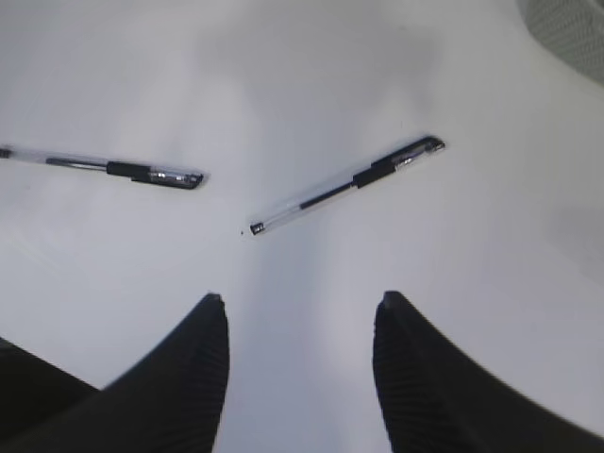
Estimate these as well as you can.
lateral gap from the jaws to the pen holder near 567,25 (cm; use signs: + is right)	+16.2
Cam-frame fingertip up/down to face the pen holder near 567,25	up
remaining stroke from the jaw tips to the pen holder near 567,25 (cm)	19.1
